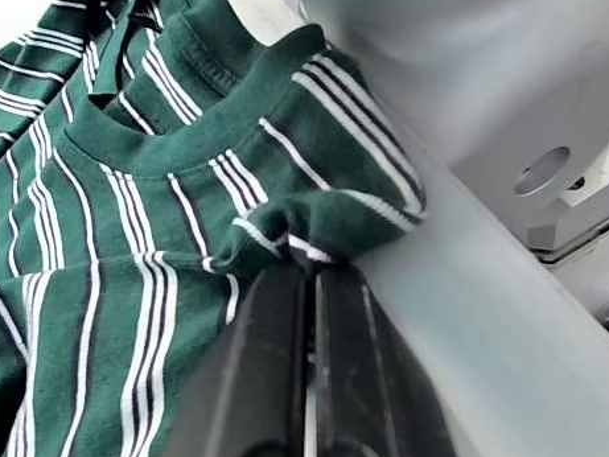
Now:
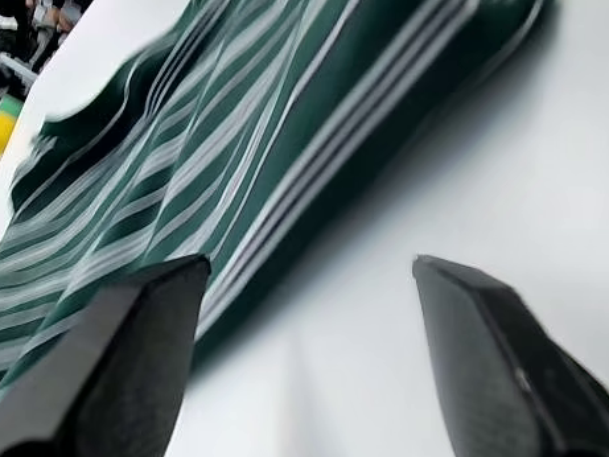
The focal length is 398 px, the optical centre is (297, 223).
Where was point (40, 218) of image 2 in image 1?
out of view
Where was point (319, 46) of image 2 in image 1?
moved
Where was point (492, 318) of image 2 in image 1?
on the gripper
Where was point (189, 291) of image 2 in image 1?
on the gripper
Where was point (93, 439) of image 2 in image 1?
on the gripper
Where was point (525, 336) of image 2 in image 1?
on the gripper
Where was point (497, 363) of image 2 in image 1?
on the gripper
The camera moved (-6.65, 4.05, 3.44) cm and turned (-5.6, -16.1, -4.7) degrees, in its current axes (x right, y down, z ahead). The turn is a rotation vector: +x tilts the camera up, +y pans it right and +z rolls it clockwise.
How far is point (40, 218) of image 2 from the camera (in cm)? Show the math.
Match in image 1: out of view, so can't triangulate
Depth by eye ≈ 29.8 cm
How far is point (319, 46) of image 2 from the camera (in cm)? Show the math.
Match in image 1: it moved, so can't triangulate
Depth by eye ≈ 12.6 cm
